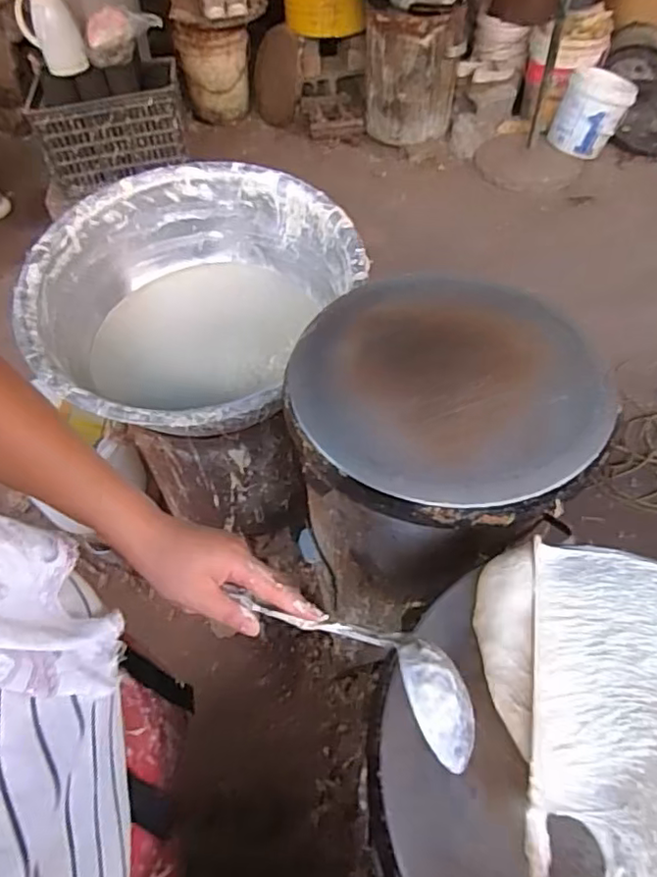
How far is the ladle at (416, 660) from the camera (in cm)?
41.4
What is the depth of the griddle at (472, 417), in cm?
69.2
